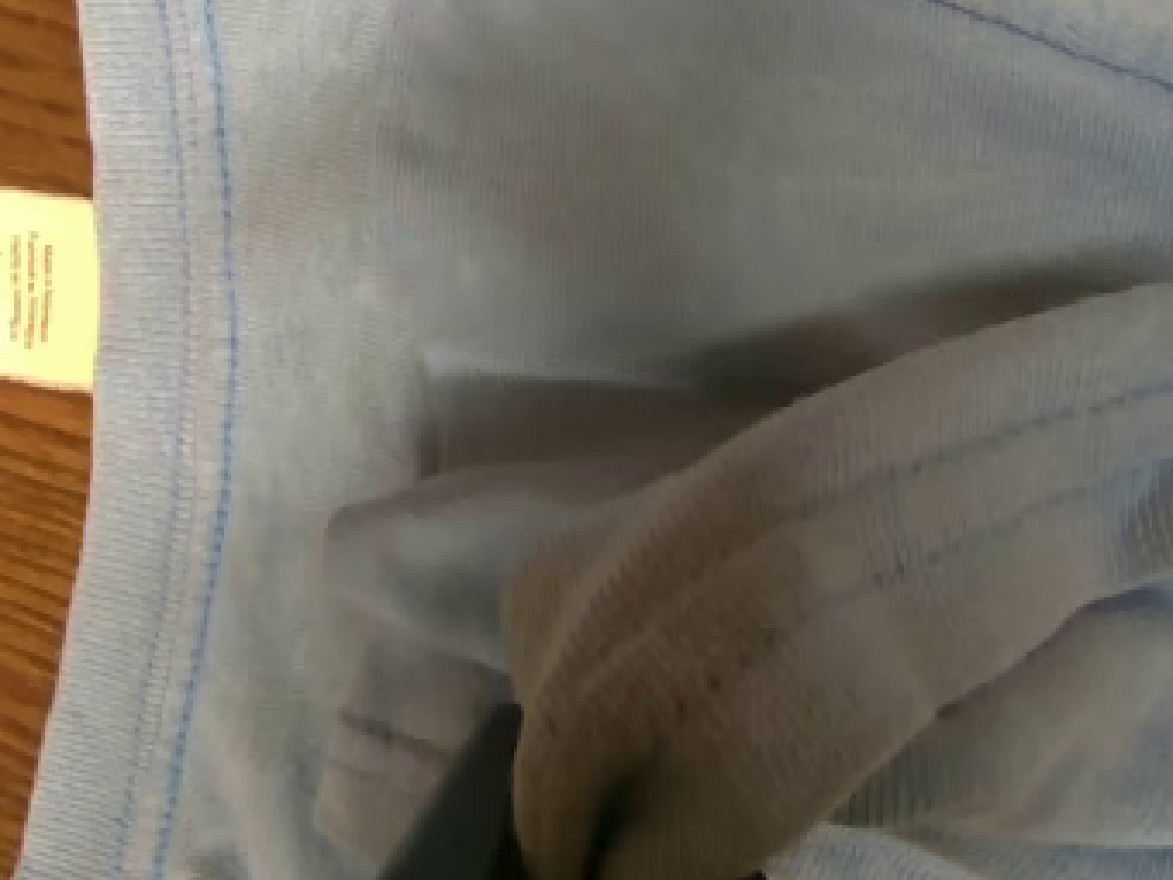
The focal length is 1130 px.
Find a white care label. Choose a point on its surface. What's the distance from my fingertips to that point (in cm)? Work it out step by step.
Where the fingertips would meet: pixel (572, 766), depth ≈ 9.5 cm
White care label: pixel (22, 336), depth ≈ 15.4 cm
Forward = object depth − fingertip depth = 15.4 − 9.5 = 5.9 cm
Right of the fingertips ≈ -7.7 cm
Down from the fingertips ≈ -3.8 cm
Distance = √(forward² + right² + down²) = √(5.9² + (-7.7)² + (-3.8)²) = 10.4 cm
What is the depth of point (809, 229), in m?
0.133
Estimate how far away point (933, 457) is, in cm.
11.5
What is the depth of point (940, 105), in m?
0.127
